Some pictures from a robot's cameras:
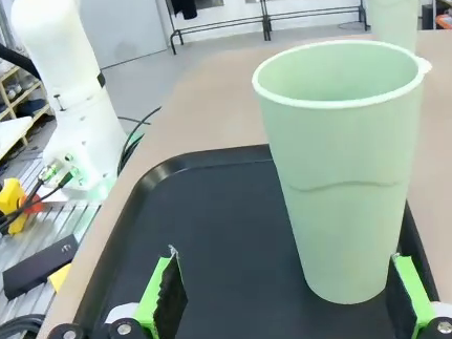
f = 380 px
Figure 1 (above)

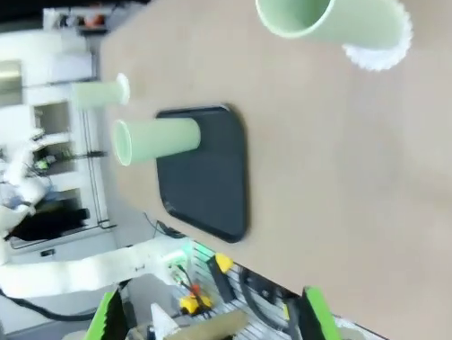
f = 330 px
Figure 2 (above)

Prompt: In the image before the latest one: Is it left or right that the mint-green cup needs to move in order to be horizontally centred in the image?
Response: left

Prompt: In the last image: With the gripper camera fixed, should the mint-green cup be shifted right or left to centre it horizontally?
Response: right

